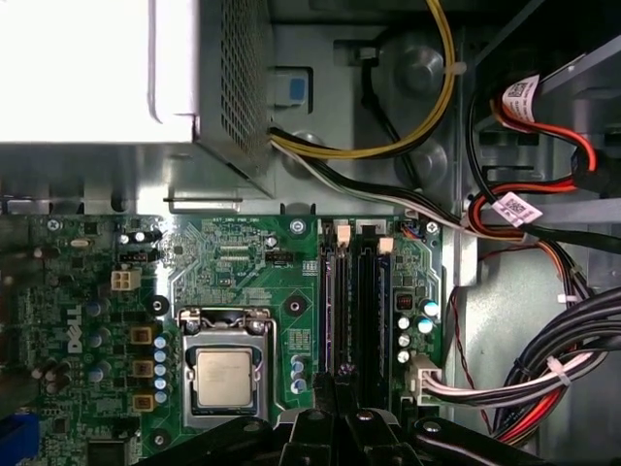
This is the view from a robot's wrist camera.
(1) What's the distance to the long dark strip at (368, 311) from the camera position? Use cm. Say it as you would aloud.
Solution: Twenty centimetres
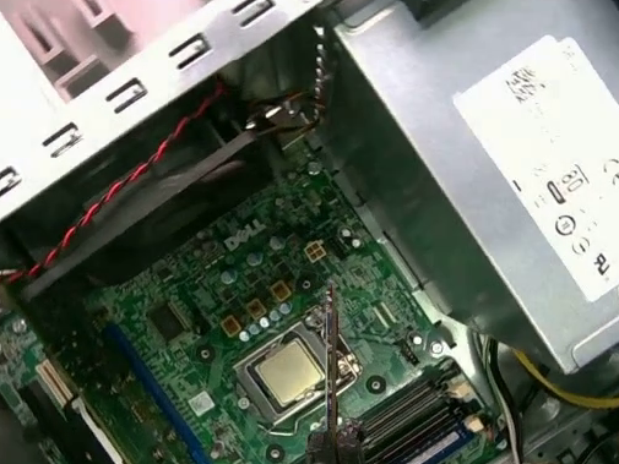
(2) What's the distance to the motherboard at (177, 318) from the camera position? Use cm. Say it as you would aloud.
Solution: Twenty-nine centimetres
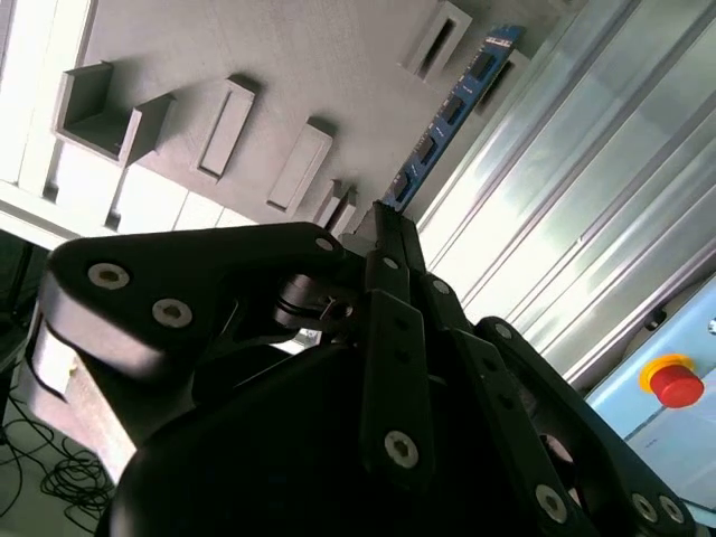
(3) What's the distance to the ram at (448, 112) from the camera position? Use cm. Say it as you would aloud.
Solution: Sixteen centimetres
